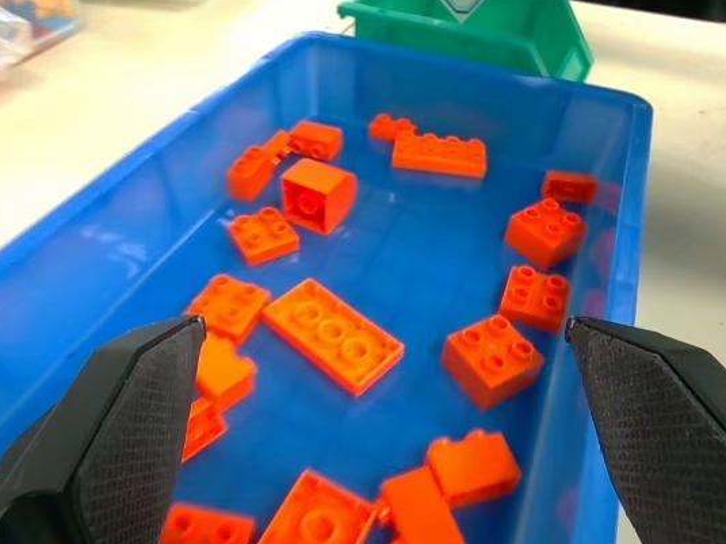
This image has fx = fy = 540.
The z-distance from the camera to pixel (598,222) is 10.9 inches.
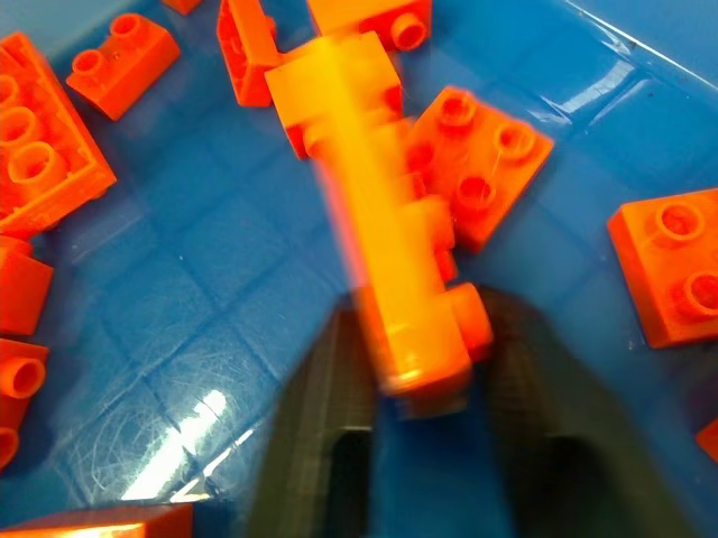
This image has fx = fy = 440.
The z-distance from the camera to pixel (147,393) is 4.3 inches.
